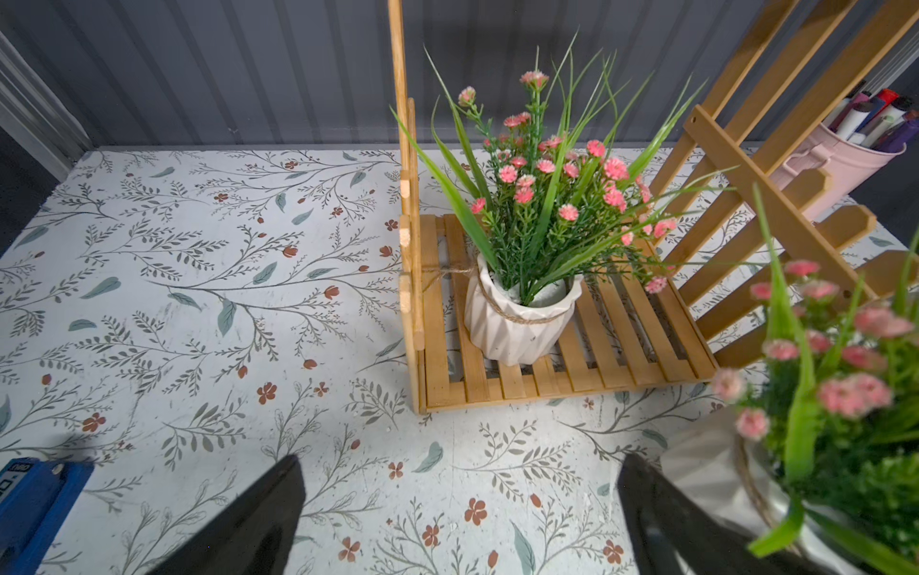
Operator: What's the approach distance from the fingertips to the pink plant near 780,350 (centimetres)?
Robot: Approx. 6.8 cm.
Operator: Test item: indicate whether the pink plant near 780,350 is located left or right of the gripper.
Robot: Right.
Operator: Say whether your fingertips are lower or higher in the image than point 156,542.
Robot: Higher.
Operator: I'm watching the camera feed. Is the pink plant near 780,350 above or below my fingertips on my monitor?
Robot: Above.
